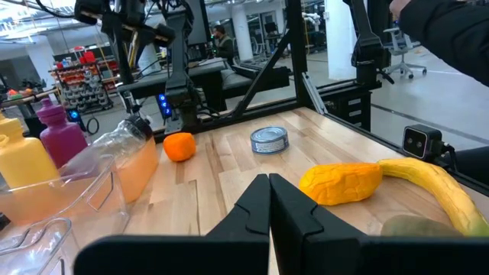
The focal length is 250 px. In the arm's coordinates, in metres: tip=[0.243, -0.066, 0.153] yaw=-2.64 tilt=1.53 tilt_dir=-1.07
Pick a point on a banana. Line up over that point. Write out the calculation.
Banana: at (445, 189)
Where the gripper would land: below the image
Gap right in the image ≈ 0.201 m
Gap up in the image ≈ 0.153 m
Image right, in the arm's axes = (cos(yaw), sin(yaw)) = (cos(-2.64), sin(-2.64)) = (-0.877, -0.481)
Image up, in the arm's axes = (-sin(yaw), cos(yaw)) = (0.481, -0.877)
Move = gap right * image right + gap up * image up = 0.201 * (-0.877, -0.481) + 0.153 * (0.481, -0.877) = (-0.103, -0.231) m
Target = tip + move = (0.243, -0.066) + (-0.103, -0.231) = (0.140, -0.297) m
Length of the move = sqrt((-0.103)^2 + (-0.231)^2) = 0.253 m
Lined up already (within 0.02 m)? 0.253 >= 0.02, so no
